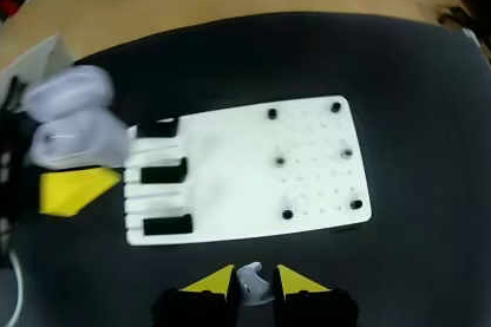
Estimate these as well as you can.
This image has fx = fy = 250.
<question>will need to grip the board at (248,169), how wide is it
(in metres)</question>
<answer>It measures about 0.16 m.</answer>
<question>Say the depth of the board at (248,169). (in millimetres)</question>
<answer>Estimated at 287 mm.</answer>
